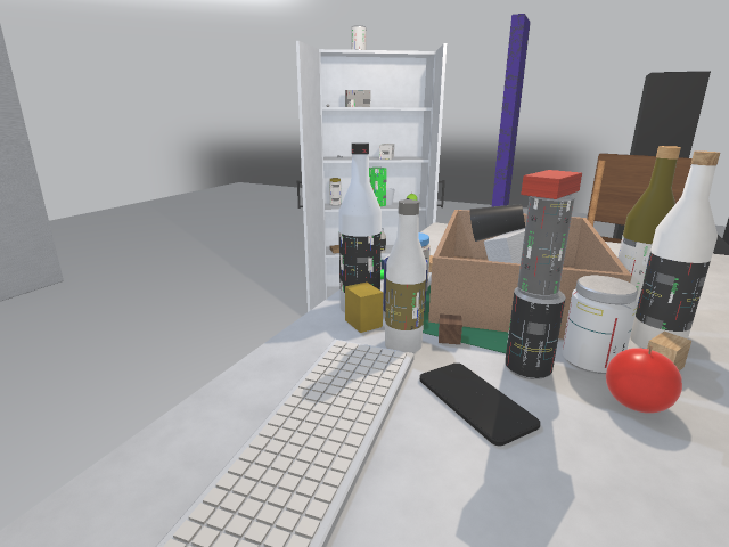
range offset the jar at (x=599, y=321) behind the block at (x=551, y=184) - 88mm
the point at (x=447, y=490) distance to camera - 440mm
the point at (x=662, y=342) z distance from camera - 633mm
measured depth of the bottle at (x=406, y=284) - 647mm
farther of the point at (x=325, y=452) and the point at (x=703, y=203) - the point at (x=703, y=203)
